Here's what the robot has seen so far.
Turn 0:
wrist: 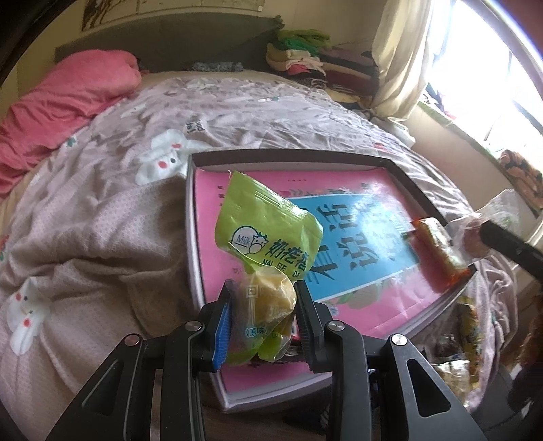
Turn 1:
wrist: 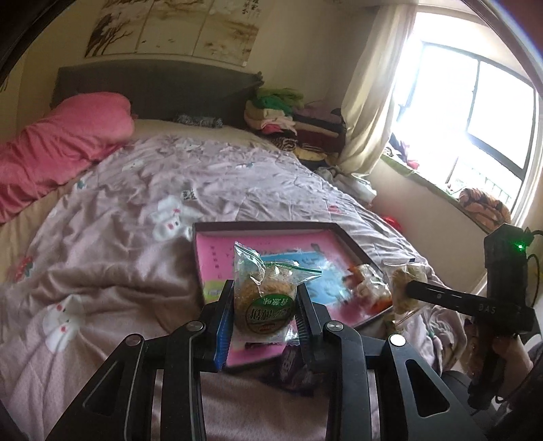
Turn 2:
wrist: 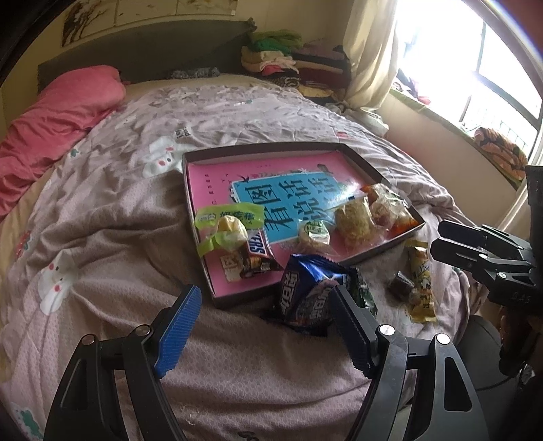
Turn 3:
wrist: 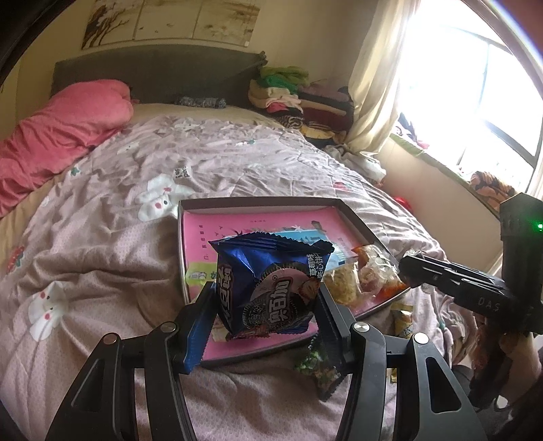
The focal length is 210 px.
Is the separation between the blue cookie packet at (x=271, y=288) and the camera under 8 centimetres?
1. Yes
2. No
2.
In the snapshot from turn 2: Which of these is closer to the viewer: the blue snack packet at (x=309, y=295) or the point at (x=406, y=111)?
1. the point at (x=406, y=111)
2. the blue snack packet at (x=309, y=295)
2.
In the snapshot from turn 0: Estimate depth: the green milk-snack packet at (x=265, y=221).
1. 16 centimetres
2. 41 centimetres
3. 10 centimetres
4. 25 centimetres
3.
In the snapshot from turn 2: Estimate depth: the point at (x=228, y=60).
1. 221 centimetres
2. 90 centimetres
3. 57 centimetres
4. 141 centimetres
4.
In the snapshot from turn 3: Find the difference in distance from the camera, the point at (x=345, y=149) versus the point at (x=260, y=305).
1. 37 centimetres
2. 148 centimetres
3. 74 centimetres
2.
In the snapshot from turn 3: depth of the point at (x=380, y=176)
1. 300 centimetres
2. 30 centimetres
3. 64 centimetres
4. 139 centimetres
4.
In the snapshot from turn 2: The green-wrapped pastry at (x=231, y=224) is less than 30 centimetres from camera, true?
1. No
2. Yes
2.
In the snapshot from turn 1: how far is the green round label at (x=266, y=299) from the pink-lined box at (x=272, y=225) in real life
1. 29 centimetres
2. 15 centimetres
1.
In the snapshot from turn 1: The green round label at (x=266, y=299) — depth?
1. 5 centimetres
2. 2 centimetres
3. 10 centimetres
3.
